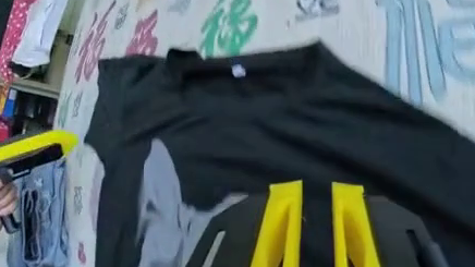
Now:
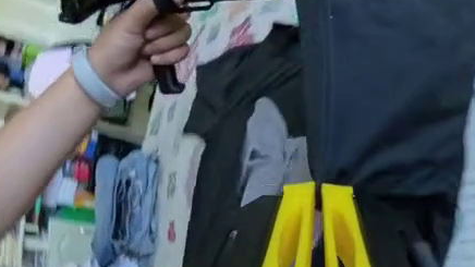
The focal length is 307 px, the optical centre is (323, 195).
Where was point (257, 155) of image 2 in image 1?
[154, 209]
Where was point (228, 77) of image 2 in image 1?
[125, 96]
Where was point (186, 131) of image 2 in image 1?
[88, 142]
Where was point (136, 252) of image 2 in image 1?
[52, 265]
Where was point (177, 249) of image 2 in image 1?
out of view
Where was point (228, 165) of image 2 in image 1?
[127, 207]
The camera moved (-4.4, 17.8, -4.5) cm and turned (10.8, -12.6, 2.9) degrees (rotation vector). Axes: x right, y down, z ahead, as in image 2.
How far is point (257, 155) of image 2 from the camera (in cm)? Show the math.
Match in image 1: (154, 209)
Lens distortion: too large to triangulate
Depth by eye ≈ 49.6 cm
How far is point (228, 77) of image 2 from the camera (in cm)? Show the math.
Match in image 1: (125, 96)
Lens distortion: too large to triangulate
Depth by eye ≈ 59.2 cm
